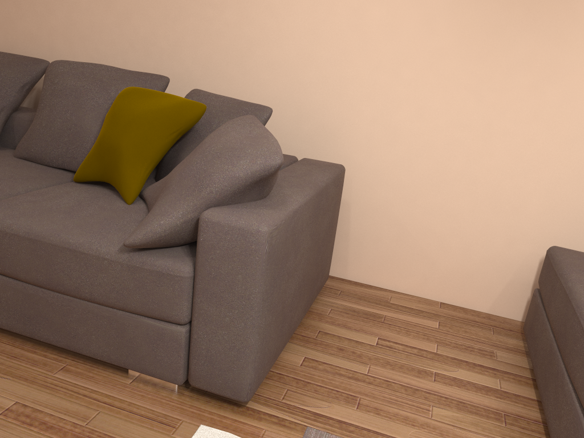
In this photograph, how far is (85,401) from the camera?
1856 millimetres

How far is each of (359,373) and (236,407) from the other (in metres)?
0.60

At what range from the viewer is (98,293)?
190 cm

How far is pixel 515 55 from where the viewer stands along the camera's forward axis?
2566mm

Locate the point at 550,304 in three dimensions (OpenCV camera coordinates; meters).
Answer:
(1.15, 0.38, 2.26)

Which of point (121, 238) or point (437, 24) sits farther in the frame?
point (437, 24)

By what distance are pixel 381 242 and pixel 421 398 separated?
111cm

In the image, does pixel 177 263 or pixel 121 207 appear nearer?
pixel 177 263

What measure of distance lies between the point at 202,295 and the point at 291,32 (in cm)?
175

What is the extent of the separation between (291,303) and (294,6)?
5.54 feet

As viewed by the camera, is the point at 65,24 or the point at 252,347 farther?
the point at 65,24

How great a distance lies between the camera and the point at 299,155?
10.0 feet

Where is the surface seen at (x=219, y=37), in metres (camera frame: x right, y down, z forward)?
(-0.43, -1.08, 3.01)

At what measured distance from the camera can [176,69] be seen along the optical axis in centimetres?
315

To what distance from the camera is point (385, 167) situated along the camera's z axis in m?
2.91

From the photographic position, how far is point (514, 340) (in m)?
2.69

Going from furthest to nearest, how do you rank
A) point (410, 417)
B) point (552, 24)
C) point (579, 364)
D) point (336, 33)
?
point (336, 33), point (552, 24), point (410, 417), point (579, 364)

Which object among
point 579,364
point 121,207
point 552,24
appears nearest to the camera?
point 579,364

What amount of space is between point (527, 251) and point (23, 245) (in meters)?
2.49

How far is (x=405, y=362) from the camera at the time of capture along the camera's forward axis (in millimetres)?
2358

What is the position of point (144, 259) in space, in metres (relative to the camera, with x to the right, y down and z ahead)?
(-0.53, 0.15, 1.81)

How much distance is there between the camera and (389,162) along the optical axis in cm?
290

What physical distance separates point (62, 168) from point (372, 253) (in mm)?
1820
